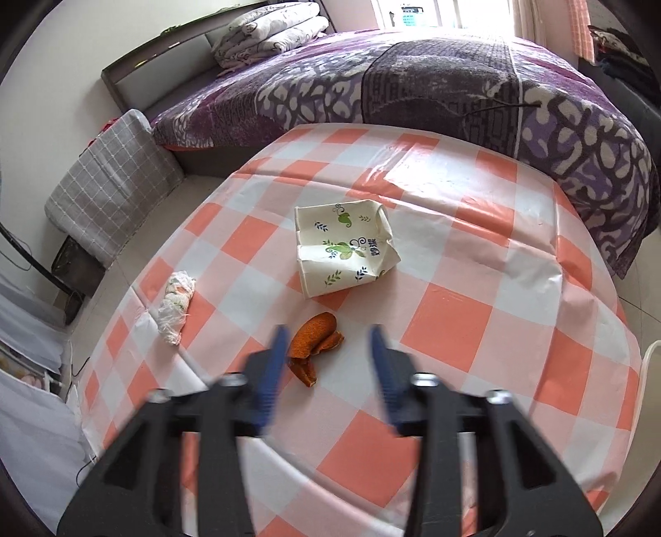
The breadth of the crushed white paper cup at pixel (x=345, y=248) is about 7.5cm.
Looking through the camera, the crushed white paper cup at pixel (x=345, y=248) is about 20.2cm away.
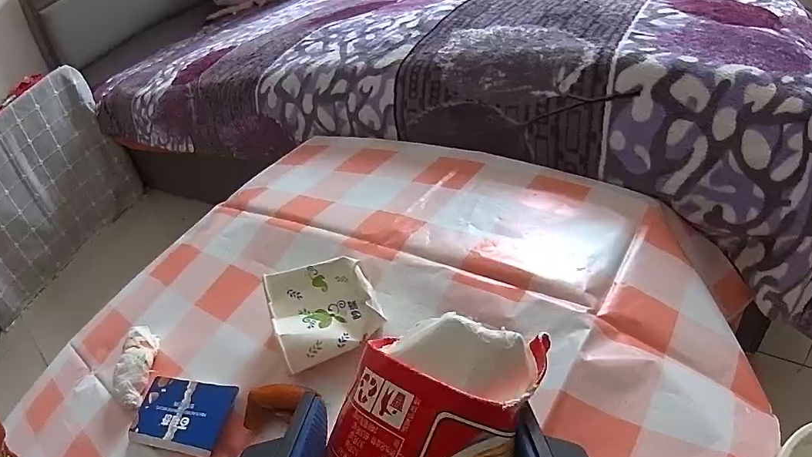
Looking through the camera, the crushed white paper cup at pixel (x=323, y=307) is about 34.7cm away.
